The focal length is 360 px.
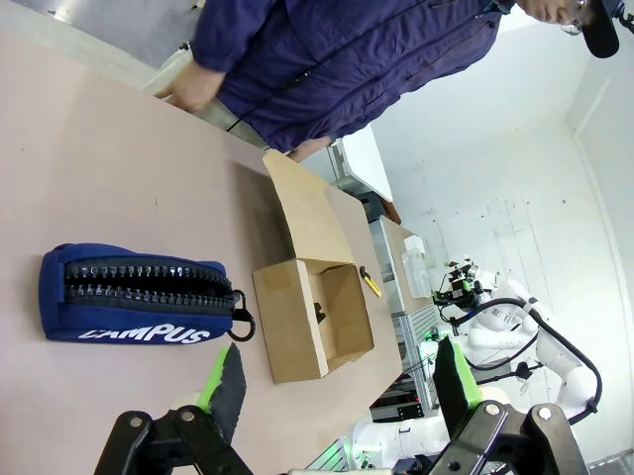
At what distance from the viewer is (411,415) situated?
1.90 meters

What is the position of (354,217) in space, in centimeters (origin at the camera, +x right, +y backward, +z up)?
(11.0, -110.0, 8.0)

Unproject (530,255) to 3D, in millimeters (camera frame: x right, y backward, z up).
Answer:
(1991, -2960, -119)

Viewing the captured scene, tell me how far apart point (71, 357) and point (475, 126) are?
10.744 feet

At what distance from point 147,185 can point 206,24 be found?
287 millimetres

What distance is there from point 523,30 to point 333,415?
7.924 ft

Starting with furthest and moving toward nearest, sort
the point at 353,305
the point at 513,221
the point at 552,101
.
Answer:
the point at 513,221
the point at 552,101
the point at 353,305

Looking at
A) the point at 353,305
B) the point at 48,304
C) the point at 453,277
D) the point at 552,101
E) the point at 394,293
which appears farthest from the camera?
the point at 552,101

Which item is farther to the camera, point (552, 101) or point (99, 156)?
point (552, 101)

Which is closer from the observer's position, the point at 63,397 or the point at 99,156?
the point at 63,397

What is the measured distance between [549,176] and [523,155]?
0.33 metres

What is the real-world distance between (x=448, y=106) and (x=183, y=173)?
8.373 ft

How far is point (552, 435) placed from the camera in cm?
7.9

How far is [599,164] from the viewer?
254.9cm

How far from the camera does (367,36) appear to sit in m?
0.57

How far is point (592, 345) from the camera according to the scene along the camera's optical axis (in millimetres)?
2588

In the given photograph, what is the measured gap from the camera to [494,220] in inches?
123.19

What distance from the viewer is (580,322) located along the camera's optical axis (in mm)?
2677

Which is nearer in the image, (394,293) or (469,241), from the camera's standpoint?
(394,293)

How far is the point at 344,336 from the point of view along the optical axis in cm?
73.6

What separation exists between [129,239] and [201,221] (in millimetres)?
134

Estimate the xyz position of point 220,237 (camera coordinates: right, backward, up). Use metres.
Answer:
(-0.147, -0.524, 0.008)

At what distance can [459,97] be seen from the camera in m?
2.43
